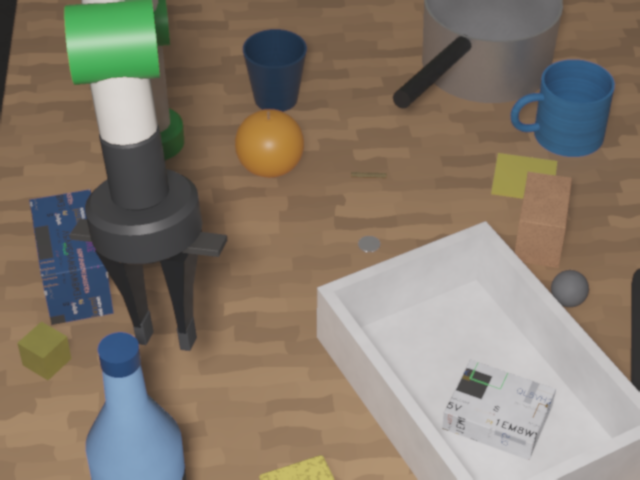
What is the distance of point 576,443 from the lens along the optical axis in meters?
1.287

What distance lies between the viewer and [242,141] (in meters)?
1.519

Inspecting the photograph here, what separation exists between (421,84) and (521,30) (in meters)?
0.315

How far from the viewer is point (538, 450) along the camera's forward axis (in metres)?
1.281

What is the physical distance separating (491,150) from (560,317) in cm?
34.2

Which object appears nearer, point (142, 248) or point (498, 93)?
point (142, 248)

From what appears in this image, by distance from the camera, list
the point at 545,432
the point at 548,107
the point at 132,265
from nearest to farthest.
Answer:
the point at 132,265 < the point at 545,432 < the point at 548,107

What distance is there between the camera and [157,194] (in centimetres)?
97.0

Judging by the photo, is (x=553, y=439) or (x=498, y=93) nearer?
(x=553, y=439)

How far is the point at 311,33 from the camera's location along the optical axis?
1.757 metres

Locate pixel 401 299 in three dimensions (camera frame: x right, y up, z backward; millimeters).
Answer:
(85, -62, -1395)

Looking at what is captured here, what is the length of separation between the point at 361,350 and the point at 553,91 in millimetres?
500

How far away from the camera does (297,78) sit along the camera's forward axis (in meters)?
1.612

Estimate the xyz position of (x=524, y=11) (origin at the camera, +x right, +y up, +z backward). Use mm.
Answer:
(265, 296, -1732)

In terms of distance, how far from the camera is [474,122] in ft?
5.346

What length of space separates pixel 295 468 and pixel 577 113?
0.566m

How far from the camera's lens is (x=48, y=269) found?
135.0 centimetres
